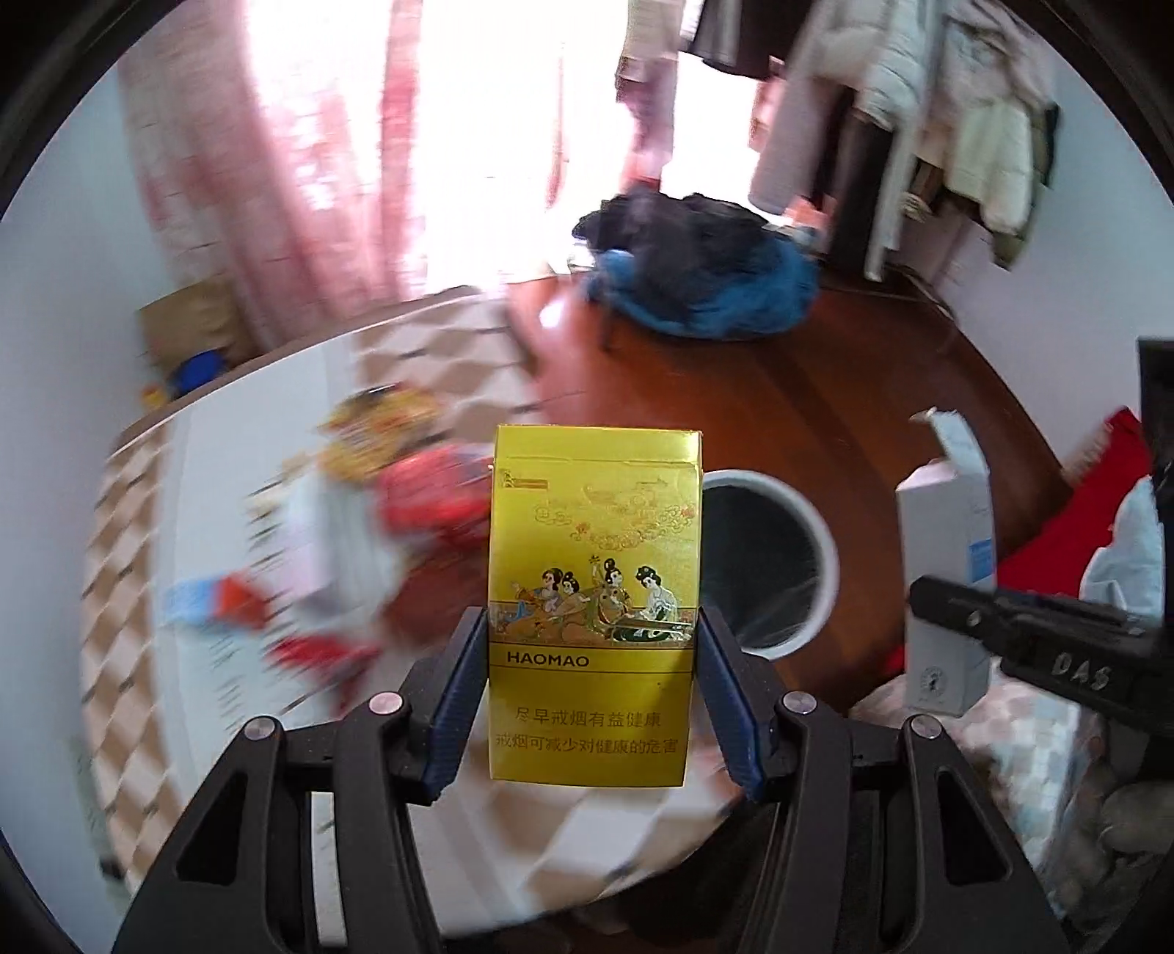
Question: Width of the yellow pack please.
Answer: The breadth of the yellow pack is about 2.1 inches.

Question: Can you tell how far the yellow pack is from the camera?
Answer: From where the picture was taken, the yellow pack is about 4.4 inches away.

